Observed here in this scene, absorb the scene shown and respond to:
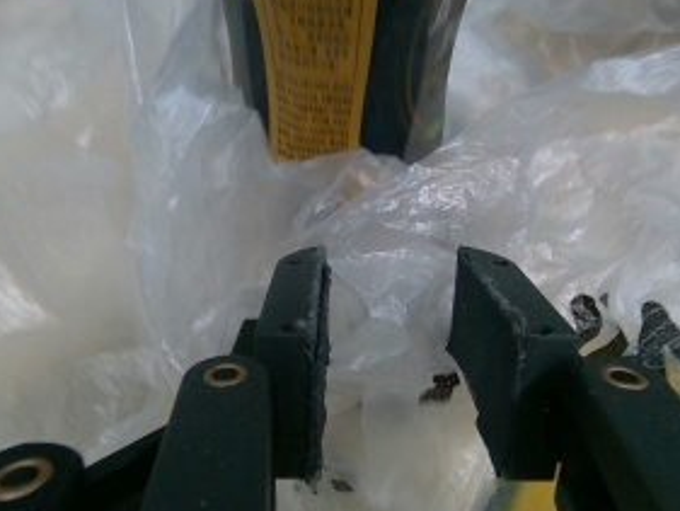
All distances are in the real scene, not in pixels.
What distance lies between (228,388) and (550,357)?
0.145ft

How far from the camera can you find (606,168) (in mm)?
153

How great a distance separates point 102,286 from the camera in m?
0.153

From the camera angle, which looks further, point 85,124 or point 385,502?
point 85,124

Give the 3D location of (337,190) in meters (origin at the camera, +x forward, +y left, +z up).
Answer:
(0.115, 0.001, 0.014)

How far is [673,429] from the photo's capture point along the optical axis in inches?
2.35

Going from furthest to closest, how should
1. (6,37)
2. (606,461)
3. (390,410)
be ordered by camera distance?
1. (6,37)
2. (390,410)
3. (606,461)

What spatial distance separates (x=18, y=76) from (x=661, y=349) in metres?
0.232

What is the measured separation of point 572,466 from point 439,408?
0.152ft

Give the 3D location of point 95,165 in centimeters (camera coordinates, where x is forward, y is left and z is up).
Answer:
(17.5, 8.1, 3.0)

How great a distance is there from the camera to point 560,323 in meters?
0.076

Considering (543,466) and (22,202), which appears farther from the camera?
(22,202)

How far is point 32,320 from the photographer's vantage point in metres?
0.150

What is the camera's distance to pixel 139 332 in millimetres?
140

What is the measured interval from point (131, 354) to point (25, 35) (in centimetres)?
14.9

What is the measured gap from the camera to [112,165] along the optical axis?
0.175 meters

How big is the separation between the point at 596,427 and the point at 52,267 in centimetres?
15.2

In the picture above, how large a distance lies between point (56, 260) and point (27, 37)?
4.11 inches

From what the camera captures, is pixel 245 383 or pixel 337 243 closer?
pixel 245 383

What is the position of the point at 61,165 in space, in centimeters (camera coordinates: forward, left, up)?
(17.5, 9.3, 3.0)

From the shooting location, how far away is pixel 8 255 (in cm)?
15.9

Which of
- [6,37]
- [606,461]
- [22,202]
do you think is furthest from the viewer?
[6,37]

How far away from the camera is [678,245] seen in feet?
0.477
